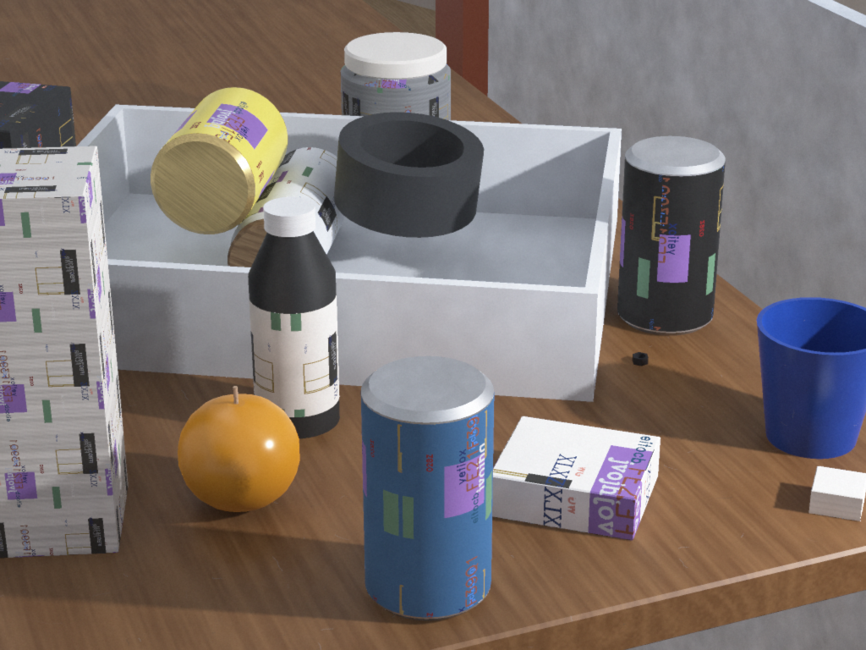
Which is more close to camera, the block at 838,493 or the nut at 640,359? the block
Measured from the camera, is the spot at 255,284 farther than the can at 427,487? Return a boolean. true
Camera-to-spot at 552,127 range? 52.5 inches
From where this photo was taken, how far away is the spot at 68,625? 34.9 inches
Which has more distance from the camera: the spot at 371,446 or the spot at 205,394? the spot at 205,394
